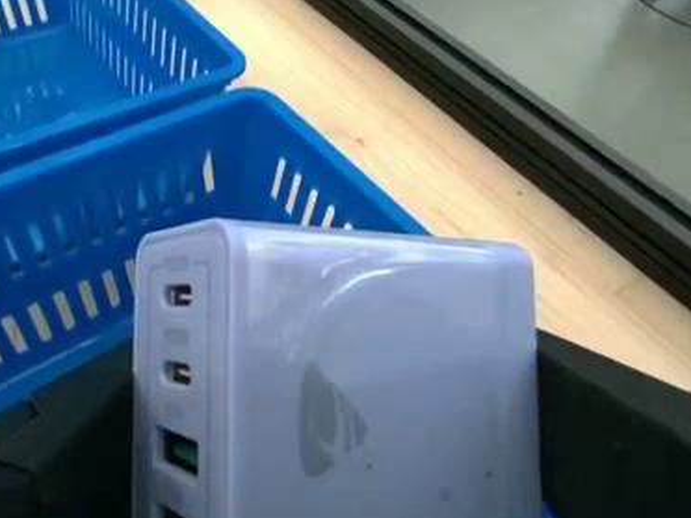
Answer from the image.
From where this photo was taken, how far away is the pale blue charger block near 329,379, in inches? Tell me briefly. Roughly 2.9 in from the viewpoint.
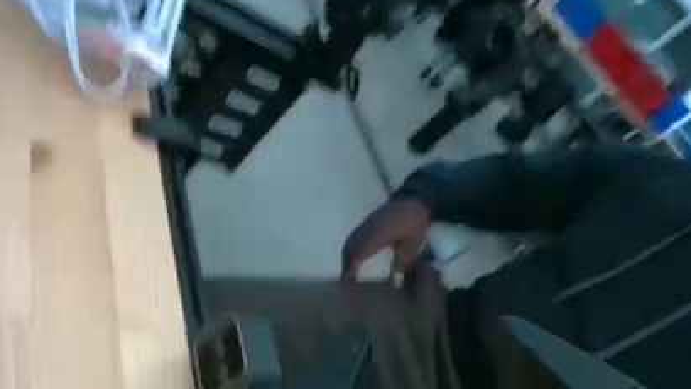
From where this photo was taken, how far away is the spot at pixel 171,367, in inches? Tell me briefly. Roughly 13.7 in from the viewpoint.
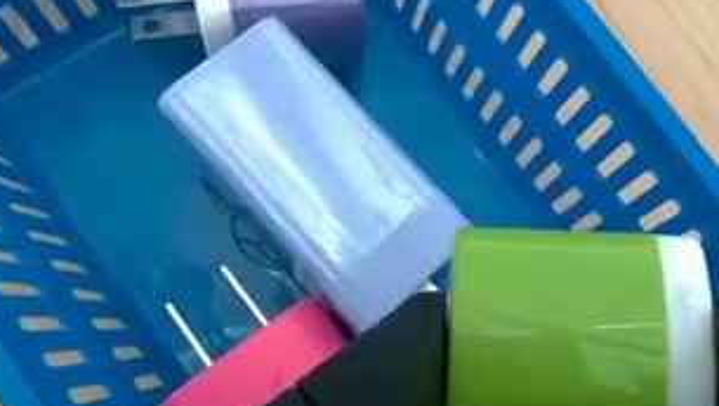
From where this photo was taken, how far away is the spot at pixel 218,36, in inches? Tell me briefly. Roughly 6.2 in from the viewpoint.
